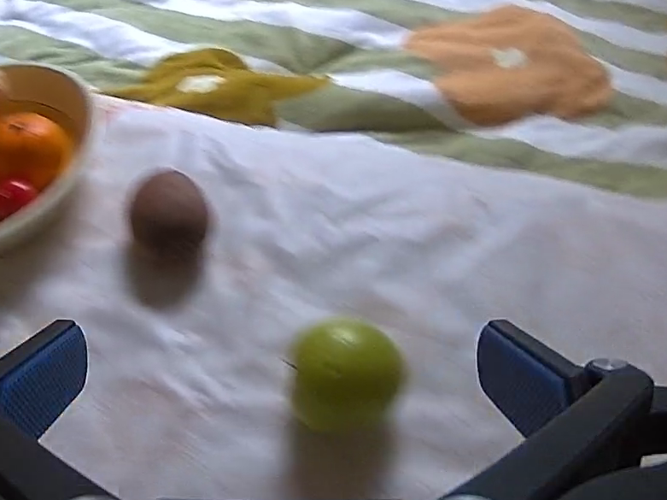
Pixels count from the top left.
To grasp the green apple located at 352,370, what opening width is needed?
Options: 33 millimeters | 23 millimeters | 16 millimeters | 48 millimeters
48 millimeters
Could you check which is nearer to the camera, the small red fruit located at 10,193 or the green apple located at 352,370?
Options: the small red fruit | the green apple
the green apple
